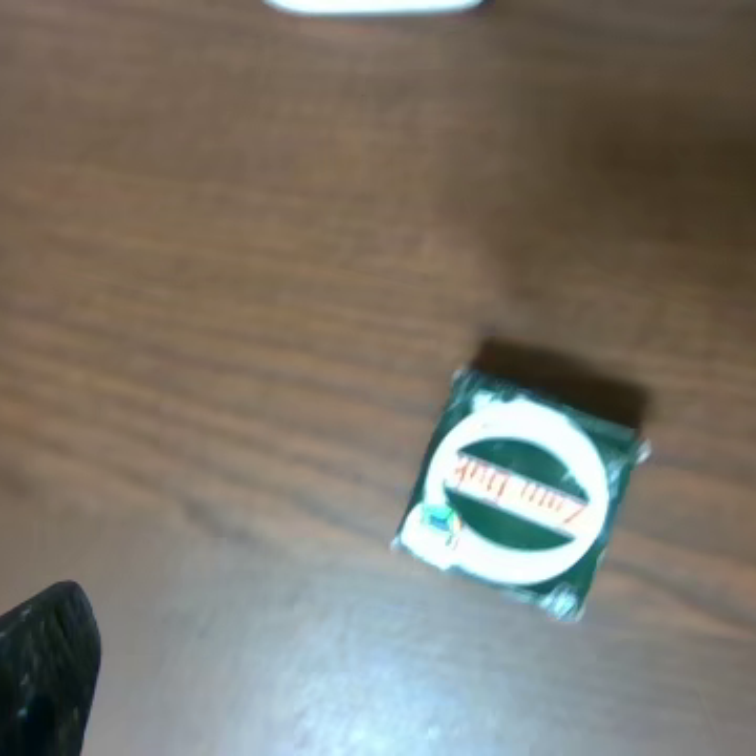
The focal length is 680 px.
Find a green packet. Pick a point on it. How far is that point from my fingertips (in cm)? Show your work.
Where the fingertips would meet: pixel (420, 625), depth ≈ 9.5 cm
Green packet: pixel (528, 463), depth ≈ 21.3 cm
Forward = object depth - fingertip depth = 21.3 - 9.5 = 11.8 cm
Right of the fingertips ≈ 3.3 cm
Down from the fingertips ≈ -0.7 cm
Distance = sqrt(forward^2 + right^2 + down^2) = sqrt(11.8^2 + 3.3^2 + (-0.7)^2) = 12.3 cm
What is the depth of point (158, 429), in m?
0.261
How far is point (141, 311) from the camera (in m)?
0.265
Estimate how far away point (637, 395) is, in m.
0.233
